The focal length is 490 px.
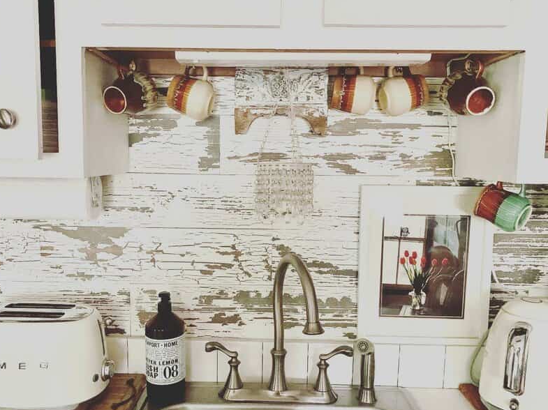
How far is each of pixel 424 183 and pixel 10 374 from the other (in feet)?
3.66

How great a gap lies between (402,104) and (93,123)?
712 mm

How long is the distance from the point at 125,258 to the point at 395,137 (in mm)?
797

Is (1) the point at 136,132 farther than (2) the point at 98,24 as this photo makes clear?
Yes

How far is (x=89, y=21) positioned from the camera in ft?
3.04

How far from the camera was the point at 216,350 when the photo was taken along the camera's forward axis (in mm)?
1315

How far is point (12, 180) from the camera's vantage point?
110 centimetres

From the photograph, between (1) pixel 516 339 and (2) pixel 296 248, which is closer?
(1) pixel 516 339

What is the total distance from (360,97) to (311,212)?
31cm

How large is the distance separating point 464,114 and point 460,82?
0.24ft

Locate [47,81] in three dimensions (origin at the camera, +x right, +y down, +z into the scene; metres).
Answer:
(-0.47, -0.25, 0.99)

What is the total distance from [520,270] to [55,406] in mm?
1219

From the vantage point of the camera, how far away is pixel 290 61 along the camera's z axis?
1045mm

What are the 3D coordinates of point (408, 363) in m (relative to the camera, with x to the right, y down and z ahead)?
(0.37, 0.43, 1.34)

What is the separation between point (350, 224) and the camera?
1.32 m

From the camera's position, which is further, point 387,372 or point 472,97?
point 387,372

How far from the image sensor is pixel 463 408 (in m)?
1.24

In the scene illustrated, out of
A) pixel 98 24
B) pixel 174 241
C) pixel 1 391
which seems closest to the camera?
pixel 98 24

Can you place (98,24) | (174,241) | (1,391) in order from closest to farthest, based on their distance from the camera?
(98,24), (1,391), (174,241)

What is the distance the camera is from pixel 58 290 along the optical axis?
134 centimetres

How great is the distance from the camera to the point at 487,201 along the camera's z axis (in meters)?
1.22

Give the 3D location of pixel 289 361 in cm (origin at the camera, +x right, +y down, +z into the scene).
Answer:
(4, 43, 134)

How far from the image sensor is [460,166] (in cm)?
126
